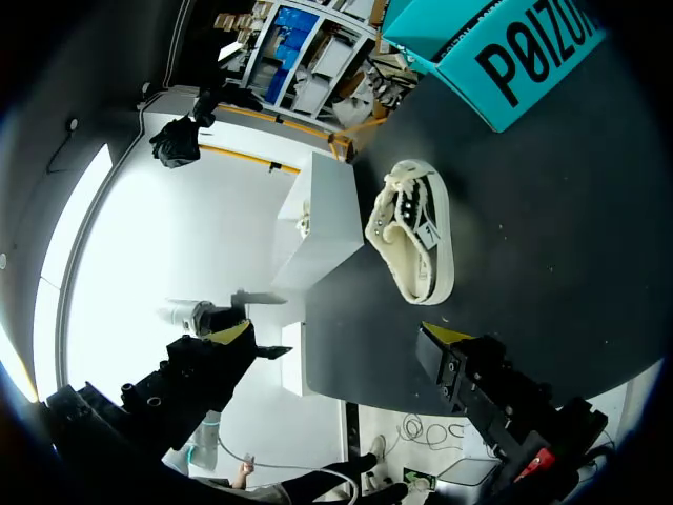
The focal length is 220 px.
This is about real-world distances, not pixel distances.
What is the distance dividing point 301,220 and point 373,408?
1544 mm

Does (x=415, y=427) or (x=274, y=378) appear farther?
(x=274, y=378)

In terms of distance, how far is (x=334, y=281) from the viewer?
63.2cm

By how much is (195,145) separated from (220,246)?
0.808 meters

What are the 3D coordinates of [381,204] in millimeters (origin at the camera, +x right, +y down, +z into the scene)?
(70, -74, 350)

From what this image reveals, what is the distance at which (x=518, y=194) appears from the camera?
209mm

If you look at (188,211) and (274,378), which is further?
(188,211)

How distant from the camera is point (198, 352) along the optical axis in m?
0.067

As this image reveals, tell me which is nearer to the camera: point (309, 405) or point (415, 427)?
point (415, 427)

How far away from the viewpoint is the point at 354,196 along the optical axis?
60.4 centimetres

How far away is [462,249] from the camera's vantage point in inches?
11.34

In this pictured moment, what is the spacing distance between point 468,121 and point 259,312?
1.661 metres

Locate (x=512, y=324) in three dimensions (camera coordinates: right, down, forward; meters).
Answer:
(0.209, 0.089, 0.193)

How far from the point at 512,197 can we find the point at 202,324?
1.877 feet

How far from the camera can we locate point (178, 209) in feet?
4.915

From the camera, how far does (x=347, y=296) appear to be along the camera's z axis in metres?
0.553

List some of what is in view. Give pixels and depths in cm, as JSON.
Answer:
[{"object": "shoe", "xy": [415, 241], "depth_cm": 28.0}]

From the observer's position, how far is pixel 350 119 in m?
2.268
